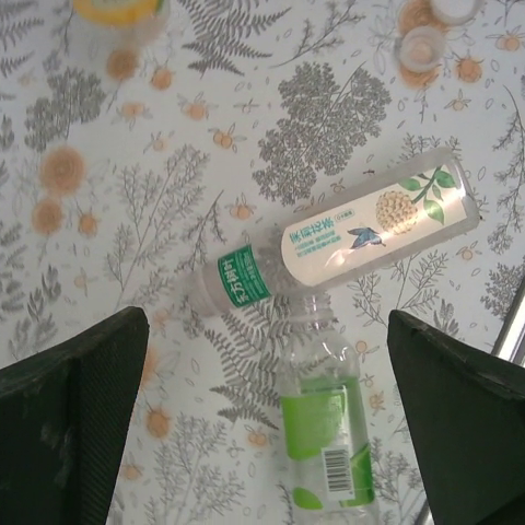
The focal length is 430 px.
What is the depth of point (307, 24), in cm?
35.4
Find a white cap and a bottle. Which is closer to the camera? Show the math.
White cap: pixel (422, 48), depth ≈ 34.2 cm
Bottle: pixel (325, 427), depth ≈ 27.3 cm
Comparison: 27.3 < 34.2
Answer: bottle
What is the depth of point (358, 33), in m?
0.35
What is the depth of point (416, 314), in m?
0.33
